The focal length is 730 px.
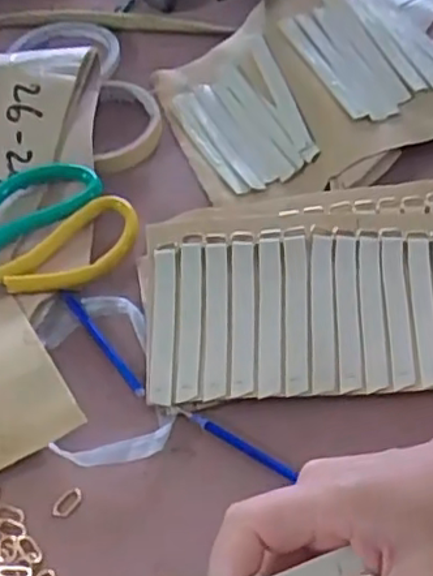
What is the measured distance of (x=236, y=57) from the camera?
0.593m

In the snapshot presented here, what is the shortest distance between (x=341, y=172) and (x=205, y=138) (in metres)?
0.109

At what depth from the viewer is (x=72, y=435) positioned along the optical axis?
1.341 feet

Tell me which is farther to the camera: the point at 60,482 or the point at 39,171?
the point at 39,171

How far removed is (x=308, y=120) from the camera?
53.3 cm

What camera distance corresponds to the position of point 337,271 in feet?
1.457

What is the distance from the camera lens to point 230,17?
0.606 m

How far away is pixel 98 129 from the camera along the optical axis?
0.613 meters

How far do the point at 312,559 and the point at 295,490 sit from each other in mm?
25

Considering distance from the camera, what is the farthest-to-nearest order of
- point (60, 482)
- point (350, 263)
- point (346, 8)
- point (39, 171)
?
point (346, 8) > point (39, 171) > point (350, 263) > point (60, 482)

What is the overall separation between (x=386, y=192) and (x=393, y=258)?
0.047 m

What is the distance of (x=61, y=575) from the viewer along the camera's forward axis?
1.215 feet

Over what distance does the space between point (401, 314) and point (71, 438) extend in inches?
7.99

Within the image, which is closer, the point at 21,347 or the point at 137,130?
the point at 21,347

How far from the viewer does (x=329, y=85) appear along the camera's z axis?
54.1cm

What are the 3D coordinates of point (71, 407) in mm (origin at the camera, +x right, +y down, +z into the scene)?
(-82, 68, 416)

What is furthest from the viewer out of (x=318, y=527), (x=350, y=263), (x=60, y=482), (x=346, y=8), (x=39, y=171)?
(x=346, y=8)

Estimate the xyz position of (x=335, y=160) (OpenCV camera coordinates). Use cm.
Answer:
(8.2, -8.6, 51.1)

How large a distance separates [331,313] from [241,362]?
6.2 cm

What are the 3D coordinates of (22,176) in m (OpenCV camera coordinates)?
(-0.132, -0.075, 0.523)

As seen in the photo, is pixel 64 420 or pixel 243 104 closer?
pixel 64 420

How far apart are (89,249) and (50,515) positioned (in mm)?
178

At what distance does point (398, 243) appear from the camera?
44.9 cm
